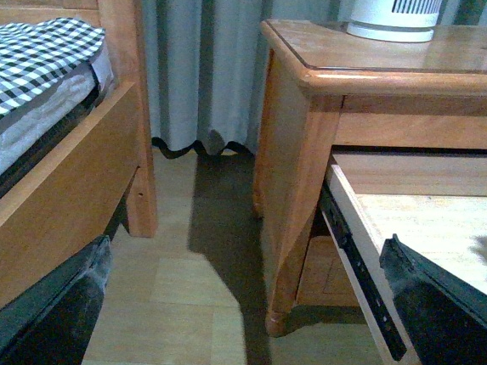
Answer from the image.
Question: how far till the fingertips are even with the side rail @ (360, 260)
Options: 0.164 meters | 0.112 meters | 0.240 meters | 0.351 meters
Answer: 0.164 meters

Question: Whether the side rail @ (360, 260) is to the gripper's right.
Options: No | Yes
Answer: Yes

